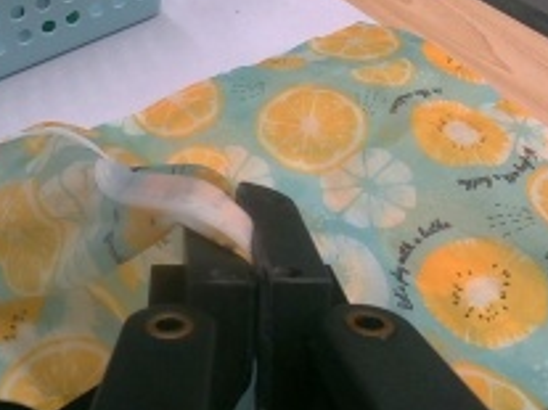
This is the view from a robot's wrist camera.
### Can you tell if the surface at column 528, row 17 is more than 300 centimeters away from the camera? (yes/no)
no

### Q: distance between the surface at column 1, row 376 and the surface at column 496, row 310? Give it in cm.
19.2 centimeters

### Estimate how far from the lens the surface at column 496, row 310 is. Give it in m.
0.239 meters

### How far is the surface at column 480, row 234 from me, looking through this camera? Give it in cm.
25.6 centimeters

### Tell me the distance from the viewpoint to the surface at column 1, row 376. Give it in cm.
20.3 centimeters

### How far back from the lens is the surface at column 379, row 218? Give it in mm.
264 millimeters

